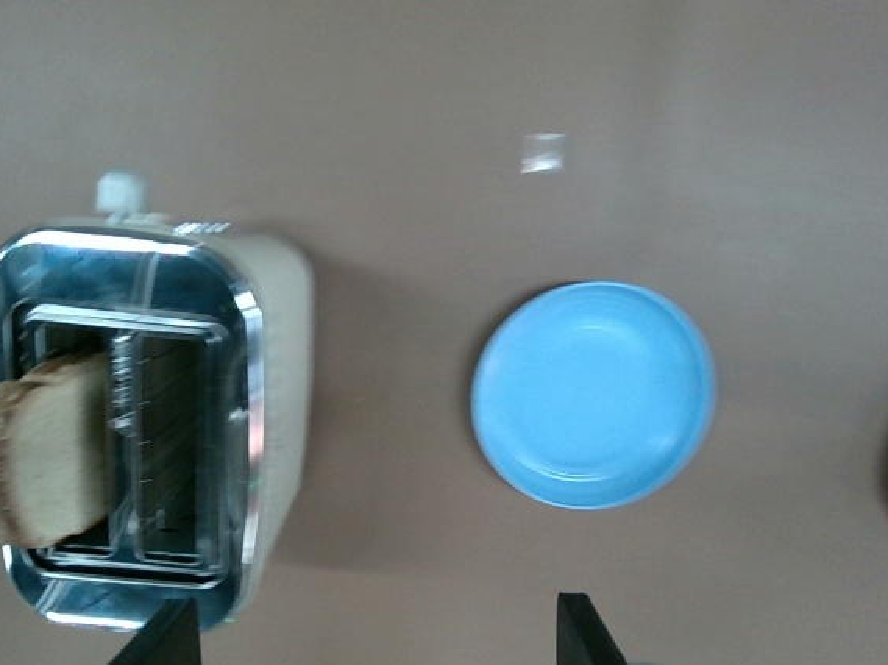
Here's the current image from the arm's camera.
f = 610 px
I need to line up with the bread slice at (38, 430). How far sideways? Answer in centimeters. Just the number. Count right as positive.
-18.7
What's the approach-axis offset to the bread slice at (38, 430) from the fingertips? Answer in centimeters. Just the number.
14.8
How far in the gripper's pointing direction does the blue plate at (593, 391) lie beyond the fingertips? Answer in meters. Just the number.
0.362
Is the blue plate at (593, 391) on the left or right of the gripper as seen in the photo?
right
